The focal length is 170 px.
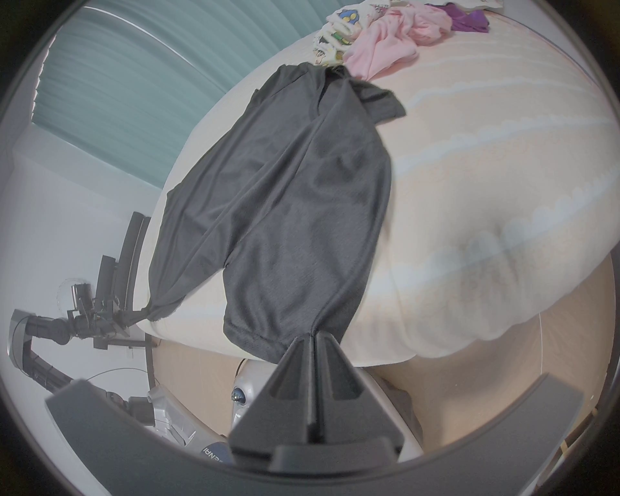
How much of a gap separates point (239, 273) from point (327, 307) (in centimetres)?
8.7

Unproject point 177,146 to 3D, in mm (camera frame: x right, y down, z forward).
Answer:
(-1545, -1190, 1440)

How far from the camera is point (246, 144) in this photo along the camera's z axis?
9.57 inches

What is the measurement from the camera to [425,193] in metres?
0.10

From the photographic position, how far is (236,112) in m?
0.38

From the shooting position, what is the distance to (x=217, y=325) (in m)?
0.17

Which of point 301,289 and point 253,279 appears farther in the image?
point 253,279

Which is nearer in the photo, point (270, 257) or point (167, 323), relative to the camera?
point (270, 257)

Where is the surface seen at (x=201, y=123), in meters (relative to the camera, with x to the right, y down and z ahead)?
(-0.760, -0.873, 0.872)

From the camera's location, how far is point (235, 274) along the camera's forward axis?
0.15 meters

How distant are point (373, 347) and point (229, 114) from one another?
2.233ft

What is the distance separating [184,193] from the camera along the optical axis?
338 mm

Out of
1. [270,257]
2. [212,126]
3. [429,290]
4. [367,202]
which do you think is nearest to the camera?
[429,290]

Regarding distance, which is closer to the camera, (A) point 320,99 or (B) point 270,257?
(B) point 270,257

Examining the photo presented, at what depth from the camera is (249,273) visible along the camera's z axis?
0.14 metres

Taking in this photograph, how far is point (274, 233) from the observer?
0.14 meters

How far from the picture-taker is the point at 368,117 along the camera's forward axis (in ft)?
0.41

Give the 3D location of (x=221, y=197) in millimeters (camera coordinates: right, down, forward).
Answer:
(-130, -74, 225)

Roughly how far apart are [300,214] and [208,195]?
220mm

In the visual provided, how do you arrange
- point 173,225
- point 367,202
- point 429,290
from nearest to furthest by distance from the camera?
1. point 429,290
2. point 367,202
3. point 173,225

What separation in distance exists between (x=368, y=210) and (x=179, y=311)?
0.30 metres

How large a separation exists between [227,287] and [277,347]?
0.243 feet

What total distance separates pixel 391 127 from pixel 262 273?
0.17 metres
